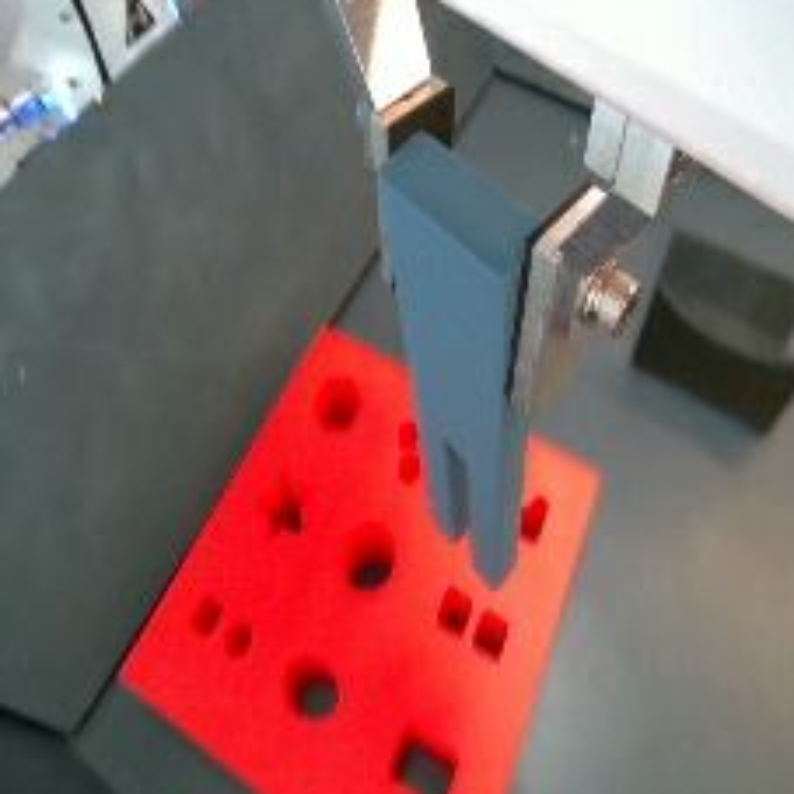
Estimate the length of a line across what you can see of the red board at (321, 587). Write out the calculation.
True size: about 22.6 cm
Edges: (207, 526), (534, 700)
Size in the image = sqrt((534 - 207)^2 + (700 - 526)^2) = 370 px
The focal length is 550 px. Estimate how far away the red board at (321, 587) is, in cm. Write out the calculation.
Distance = focal length * true size / size in the image = 550 * 22.6 / 370 = 33.6 cm
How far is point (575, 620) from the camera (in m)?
0.387
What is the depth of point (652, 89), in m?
0.074
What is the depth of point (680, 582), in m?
0.397
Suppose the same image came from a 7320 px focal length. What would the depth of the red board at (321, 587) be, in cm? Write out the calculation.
Distance = focal length * true size / size in the image = 7320 * 22.6 / 370 = 447.1 cm
